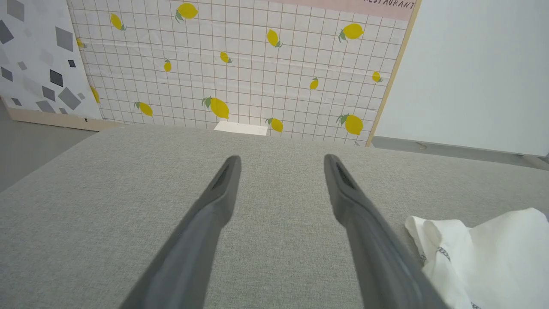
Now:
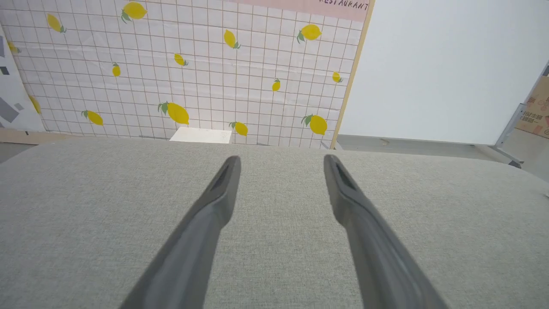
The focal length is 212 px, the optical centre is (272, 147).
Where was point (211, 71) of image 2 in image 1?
[253, 68]
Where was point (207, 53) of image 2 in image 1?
[250, 51]
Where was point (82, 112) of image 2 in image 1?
[135, 103]
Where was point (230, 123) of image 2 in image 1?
[267, 119]
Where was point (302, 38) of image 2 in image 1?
[343, 37]
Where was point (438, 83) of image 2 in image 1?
[486, 87]
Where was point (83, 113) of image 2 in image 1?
[135, 104]
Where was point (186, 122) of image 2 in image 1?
[226, 116]
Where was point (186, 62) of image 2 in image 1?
[230, 60]
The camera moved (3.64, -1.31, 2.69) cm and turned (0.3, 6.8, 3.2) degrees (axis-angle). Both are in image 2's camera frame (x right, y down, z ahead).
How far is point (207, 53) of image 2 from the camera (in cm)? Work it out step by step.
Match in image 1: (250, 51)
Lens distortion: small
Without the rotation = (250, 51) rotated by (-0.3, -6.8, -3.2) degrees = (219, 52)
Disparity in x = 219 - 207 = 12 px
Pixels from centre = 219 - 272 = -53 px
Depth = (focal length × move right - pixels from centre × move ahead) / disparity = (212 × 3.64 - (-53) × 2.69) / 12 = (771.68 - (-142.57)) / 12 = 914.25 / 12 = 76.2 cm
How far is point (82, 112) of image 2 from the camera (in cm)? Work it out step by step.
Match in image 1: (135, 103)
Lens distortion: too large to triangulate
Depth by eye ≈ 84.3 cm
